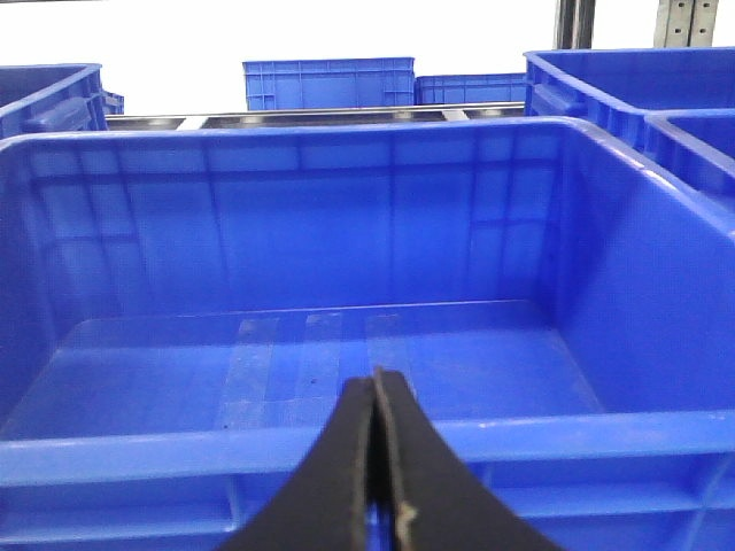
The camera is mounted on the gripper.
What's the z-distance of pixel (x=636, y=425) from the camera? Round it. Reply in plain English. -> Seen from the camera, pixel (x=636, y=425) lies at a depth of 15 cm.
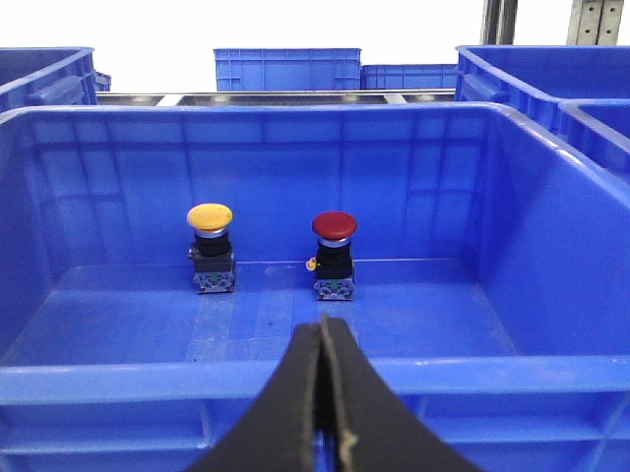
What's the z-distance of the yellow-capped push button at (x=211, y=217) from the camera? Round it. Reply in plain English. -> Seen from the camera, the yellow-capped push button at (x=211, y=217) lies at a depth of 40 cm.
